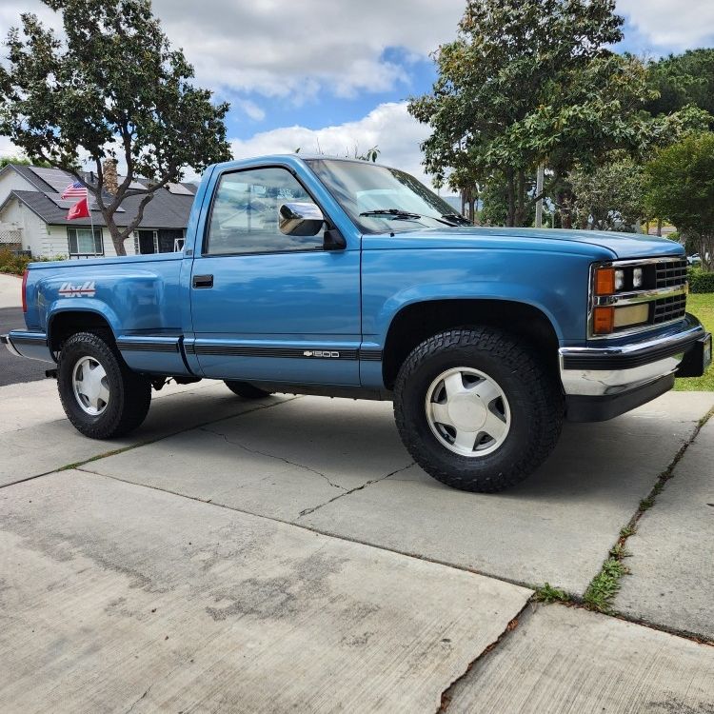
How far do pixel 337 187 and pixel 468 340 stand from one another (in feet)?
4.41

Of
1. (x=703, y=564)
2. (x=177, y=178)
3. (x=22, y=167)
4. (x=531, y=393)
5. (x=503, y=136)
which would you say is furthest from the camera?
(x=22, y=167)

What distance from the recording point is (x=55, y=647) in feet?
8.17

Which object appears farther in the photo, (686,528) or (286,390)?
(286,390)

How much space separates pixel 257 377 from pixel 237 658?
239 centimetres

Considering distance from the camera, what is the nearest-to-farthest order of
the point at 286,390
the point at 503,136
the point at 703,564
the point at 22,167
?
the point at 703,564 → the point at 286,390 → the point at 503,136 → the point at 22,167

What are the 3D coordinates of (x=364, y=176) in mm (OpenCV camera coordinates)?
(47, -1192, 4602)

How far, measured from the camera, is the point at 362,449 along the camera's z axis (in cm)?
492

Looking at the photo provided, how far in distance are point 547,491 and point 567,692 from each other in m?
1.77

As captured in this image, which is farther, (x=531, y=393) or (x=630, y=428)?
(x=630, y=428)

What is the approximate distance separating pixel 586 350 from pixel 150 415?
13.8 ft

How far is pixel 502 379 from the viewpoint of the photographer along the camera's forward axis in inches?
143

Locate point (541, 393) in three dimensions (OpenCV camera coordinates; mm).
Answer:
(945, 188, 3574)

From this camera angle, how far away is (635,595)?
2.68 meters

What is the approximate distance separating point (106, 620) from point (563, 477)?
2.59 metres

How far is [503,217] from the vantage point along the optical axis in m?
48.9

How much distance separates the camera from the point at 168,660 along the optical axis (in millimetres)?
2383

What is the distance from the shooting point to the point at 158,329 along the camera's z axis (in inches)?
193

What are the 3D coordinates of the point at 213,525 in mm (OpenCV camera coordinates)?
(-735, 862, 3572)

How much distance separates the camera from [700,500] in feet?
11.9

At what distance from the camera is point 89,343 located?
207 inches

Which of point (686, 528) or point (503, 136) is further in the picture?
point (503, 136)

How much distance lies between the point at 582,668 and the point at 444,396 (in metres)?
1.85
